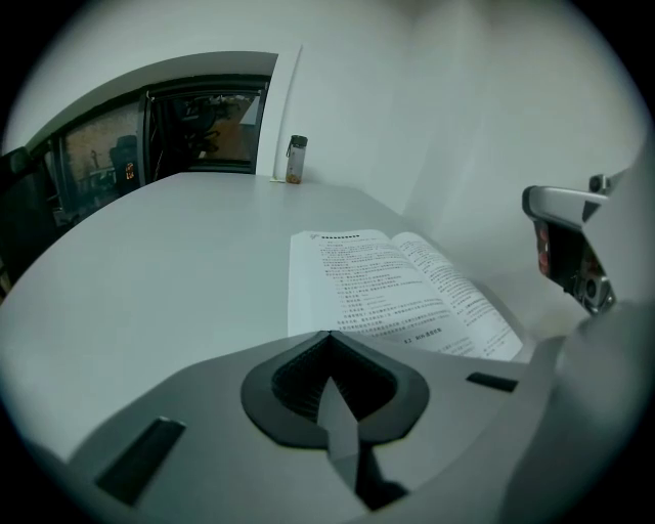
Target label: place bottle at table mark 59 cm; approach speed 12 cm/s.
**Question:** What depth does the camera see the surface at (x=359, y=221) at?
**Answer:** 0.379 m

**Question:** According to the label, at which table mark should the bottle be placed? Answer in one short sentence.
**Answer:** The bottle should be placed at the 59 cm mark.

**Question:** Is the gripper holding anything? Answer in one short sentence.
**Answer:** No, the gripper doesn't appear to be holding anything.

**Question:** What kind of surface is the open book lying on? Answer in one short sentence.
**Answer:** It is lying on a plain, pale tabletop.

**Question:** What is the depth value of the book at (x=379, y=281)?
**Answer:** 0.172 m

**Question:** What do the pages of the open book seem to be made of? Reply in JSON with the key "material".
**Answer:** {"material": "paper"}

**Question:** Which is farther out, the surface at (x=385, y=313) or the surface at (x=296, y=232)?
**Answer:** the surface at (x=296, y=232)

